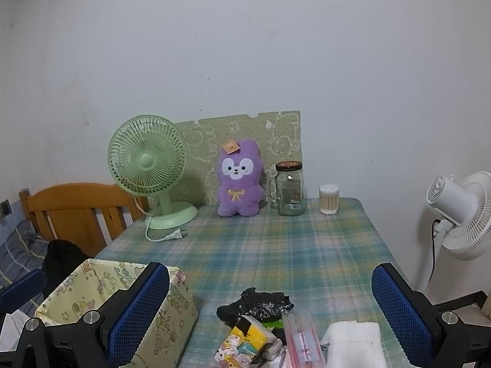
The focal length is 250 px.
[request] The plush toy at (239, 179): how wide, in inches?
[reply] 4.8
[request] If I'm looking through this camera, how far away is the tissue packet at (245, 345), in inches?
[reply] 9.3
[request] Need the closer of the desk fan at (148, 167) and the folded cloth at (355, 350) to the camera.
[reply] folded cloth
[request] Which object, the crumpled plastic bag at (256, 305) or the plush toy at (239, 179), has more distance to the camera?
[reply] plush toy
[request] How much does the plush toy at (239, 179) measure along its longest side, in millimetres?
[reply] 218
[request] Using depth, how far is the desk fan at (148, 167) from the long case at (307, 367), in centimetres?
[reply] 53.9
